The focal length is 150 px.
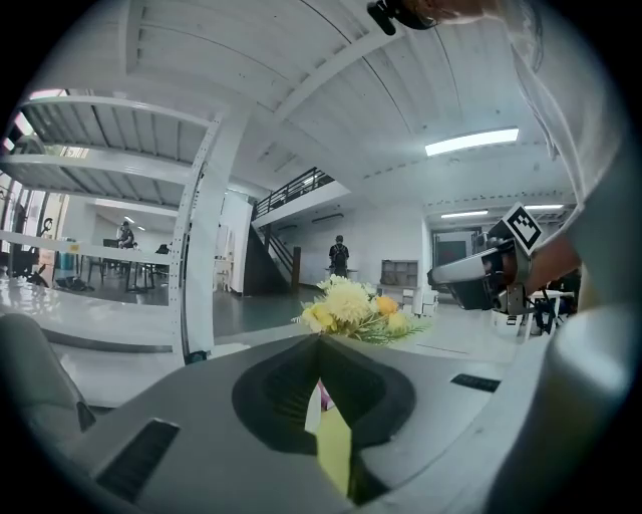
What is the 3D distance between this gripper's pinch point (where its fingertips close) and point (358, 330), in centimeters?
10.9

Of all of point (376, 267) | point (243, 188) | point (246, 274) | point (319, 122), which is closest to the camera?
point (319, 122)

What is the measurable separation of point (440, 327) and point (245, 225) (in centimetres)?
456.0

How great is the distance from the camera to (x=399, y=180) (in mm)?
2733

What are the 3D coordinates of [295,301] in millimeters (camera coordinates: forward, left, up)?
(3097, 560, -976)

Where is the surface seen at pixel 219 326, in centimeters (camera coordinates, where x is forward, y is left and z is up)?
(144.7, 117.6, -81.7)

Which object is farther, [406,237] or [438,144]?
[406,237]

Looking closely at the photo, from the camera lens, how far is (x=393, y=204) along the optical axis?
3649 mm

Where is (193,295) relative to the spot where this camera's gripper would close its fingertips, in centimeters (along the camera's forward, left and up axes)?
(84.4, 101.4, -26.1)

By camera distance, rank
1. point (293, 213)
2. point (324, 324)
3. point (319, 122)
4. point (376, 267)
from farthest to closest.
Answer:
point (293, 213), point (376, 267), point (319, 122), point (324, 324)

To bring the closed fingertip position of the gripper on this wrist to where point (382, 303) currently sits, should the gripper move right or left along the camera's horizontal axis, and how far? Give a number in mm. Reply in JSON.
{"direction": "right", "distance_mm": 84}

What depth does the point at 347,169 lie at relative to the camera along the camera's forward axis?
259.6 centimetres

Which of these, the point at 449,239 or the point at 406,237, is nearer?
the point at 406,237

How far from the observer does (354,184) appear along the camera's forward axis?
9.292 feet

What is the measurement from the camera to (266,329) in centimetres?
158.5

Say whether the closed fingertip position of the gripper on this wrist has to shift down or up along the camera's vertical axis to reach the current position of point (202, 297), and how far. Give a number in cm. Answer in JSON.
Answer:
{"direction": "down", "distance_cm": 28.7}

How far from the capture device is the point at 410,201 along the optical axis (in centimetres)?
336.6

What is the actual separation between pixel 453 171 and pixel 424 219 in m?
1.725

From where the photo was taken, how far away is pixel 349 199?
12.516 ft

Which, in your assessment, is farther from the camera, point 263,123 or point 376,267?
point 376,267

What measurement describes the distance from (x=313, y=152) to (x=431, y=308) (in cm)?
410.0

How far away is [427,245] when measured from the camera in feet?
12.391

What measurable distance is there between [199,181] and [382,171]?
2.878 metres

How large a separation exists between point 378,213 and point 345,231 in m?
1.120

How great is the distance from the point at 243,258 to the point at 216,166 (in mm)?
2348

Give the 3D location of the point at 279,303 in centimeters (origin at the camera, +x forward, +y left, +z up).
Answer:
(282.6, 83.1, -94.2)

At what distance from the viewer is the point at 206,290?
3.434 feet
